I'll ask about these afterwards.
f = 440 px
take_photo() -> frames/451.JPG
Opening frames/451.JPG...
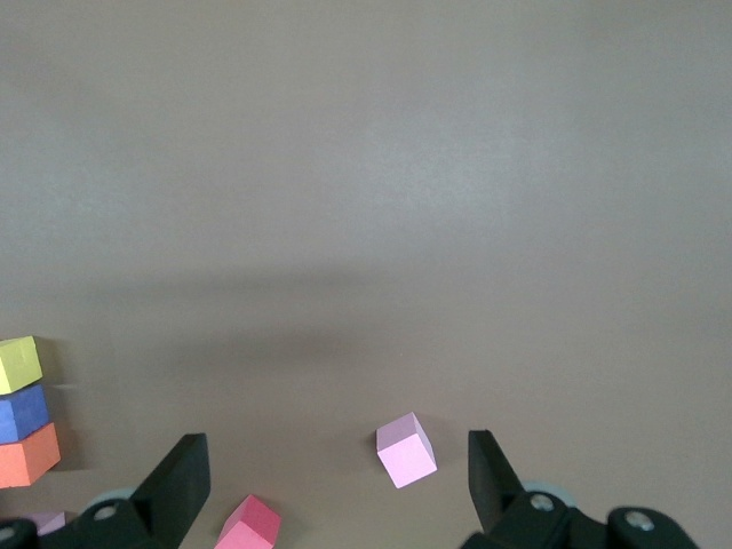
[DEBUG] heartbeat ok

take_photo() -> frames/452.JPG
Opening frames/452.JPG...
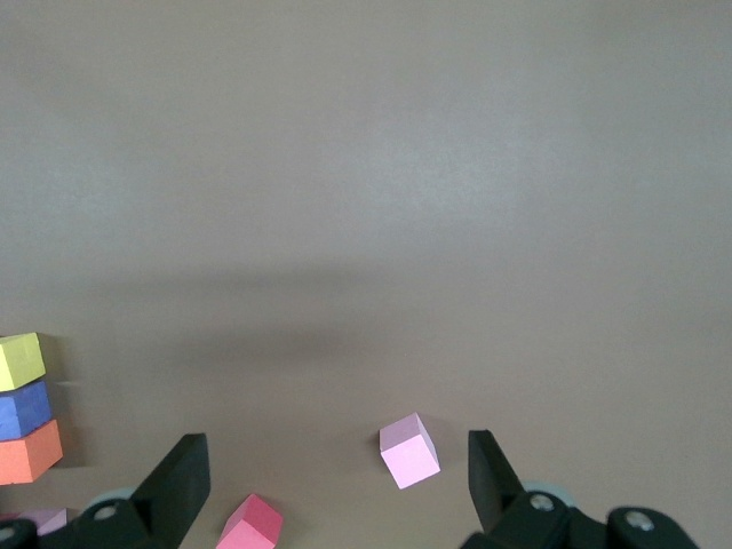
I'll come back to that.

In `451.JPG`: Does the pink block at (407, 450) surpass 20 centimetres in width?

no

